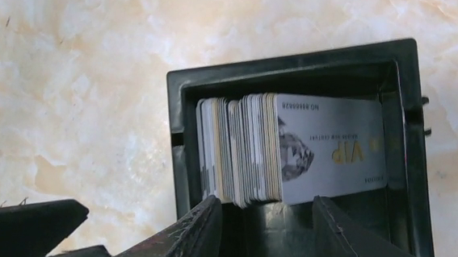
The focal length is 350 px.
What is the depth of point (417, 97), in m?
0.15
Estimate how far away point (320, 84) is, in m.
0.18
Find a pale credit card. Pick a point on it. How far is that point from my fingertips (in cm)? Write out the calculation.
Where the fingertips would meet: pixel (268, 202), depth ≈ 14.9 cm
Pale credit card: pixel (330, 130), depth ≈ 18.9 cm
Forward = object depth - fingertip depth = 18.9 - 14.9 = 4.0 cm
Right of the fingertips ≈ 3.3 cm
Down from the fingertips ≈ -3.4 cm
Straight-line distance = sqrt(forward^2 + right^2 + down^2) = sqrt(4.0^2 + 3.3^2 + (-3.4)^2) = 6.2 cm
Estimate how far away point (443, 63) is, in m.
0.22
